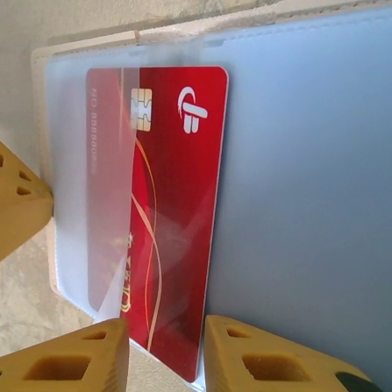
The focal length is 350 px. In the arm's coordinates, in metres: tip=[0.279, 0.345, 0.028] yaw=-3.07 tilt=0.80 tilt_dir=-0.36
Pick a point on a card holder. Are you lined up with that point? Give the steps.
Card holder: pixel (308, 220)
Where the gripper would land, going straight down: (183, 324)
Offset right in the image ~ 0.032 m
Offset up in the image ~ 0.035 m
Image right, in the arm's axes = (cos(yaw), sin(yaw)) = (cos(-3.07), sin(-3.07)) = (-0.997, -0.072)
Image up, in the arm's axes = (-sin(yaw), cos(yaw)) = (0.072, -0.997)
Move = offset right * image right + offset up * image up = 0.032 * (-0.997, -0.072) + 0.035 * (0.072, -0.997) = (-0.029, -0.037) m
Goal = tip + move = (0.279, 0.345) + (-0.029, -0.037) = (0.250, 0.308) m
Distance to move = sqrt((-0.029)**2 + (-0.037)**2) = 0.047 m
Lined up (within 0.02 m)? 0.047 >= 0.02, so no
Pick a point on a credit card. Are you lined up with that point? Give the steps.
Credit card: pixel (168, 202)
Where the gripper would land, going straight down: (183, 324)
Offset right in the image ~ -0.004 m
Offset up in the image ~ 0.035 m
Image right, in the arm's axes = (cos(yaw), sin(yaw)) = (cos(-3.07), sin(-3.07)) = (-0.997, -0.072)
Image up, in the arm's axes = (-sin(yaw), cos(yaw)) = (0.072, -0.997)
Move = offset right * image right + offset up * image up = -0.004 * (-0.997, -0.072) + 0.035 * (0.072, -0.997) = (0.007, -0.035) m
Goal = tip + move = (0.279, 0.345) + (0.007, -0.035) = (0.286, 0.310) m
Distance to move = sqrt(0.007**2 + (-0.035)**2) = 0.036 m
Lined up (within 0.02 m)? 0.036 >= 0.02, so no
